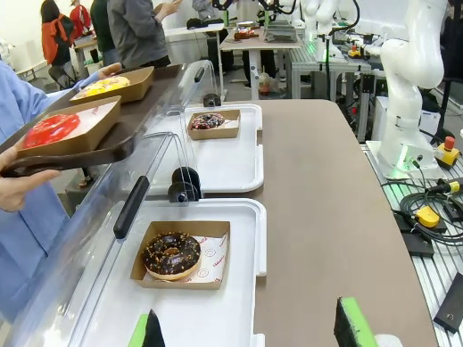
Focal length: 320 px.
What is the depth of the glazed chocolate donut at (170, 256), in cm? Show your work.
Physical span ~ 9.2 cm
Opposite edges: (142, 256), (200, 256)
Apparent span = 200 - 142 = 58 px
Depth = focal length * physical span / apparent span = 320 * 9.2 / 58 = 50.8 cm
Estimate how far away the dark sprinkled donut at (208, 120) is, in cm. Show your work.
Physical span ~ 8.7 cm
Opposite edges: (193, 121), (224, 121)
Apparent span = 224 - 193 = 31 px
Depth = focal length * physical span / apparent span = 320 * 8.7 / 31 = 89.8 cm
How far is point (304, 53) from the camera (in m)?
2.328
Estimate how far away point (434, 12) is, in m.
0.563
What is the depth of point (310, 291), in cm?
46.0
